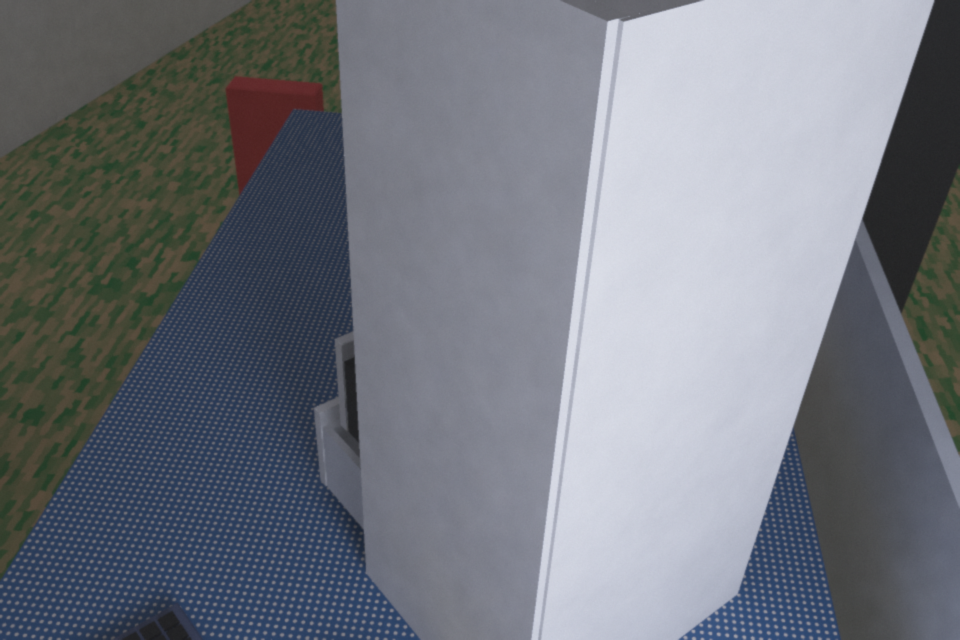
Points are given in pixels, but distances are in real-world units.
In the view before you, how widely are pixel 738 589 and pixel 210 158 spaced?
2824 millimetres

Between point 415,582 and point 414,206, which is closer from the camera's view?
point 414,206

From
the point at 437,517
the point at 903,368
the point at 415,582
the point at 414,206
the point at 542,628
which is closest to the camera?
the point at 414,206

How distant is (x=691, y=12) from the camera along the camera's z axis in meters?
0.48

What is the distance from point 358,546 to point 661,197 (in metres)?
0.64

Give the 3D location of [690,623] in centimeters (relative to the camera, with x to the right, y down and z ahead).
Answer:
(21.4, 30.8, 96.1)

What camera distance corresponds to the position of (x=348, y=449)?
1.00m

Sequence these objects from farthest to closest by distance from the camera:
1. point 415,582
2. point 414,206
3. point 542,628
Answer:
point 415,582, point 542,628, point 414,206

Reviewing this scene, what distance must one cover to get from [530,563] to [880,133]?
400mm

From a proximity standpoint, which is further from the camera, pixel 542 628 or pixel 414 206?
pixel 542 628

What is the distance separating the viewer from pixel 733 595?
100.3cm

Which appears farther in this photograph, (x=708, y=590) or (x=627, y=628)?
(x=708, y=590)

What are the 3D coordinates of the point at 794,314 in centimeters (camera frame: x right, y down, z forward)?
(24.5, -0.4, 73.8)

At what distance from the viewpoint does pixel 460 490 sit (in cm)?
75.5

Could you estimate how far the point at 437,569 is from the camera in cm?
85.1

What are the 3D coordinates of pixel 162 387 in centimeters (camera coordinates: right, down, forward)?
(-41.3, 8.8, 123.2)

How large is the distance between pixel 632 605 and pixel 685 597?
100 millimetres

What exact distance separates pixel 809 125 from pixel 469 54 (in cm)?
22.7

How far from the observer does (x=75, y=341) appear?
2.55 metres

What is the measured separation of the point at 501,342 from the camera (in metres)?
0.62

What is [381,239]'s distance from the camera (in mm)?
710

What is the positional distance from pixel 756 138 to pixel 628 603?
44.0 centimetres

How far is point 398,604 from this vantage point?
96.6cm
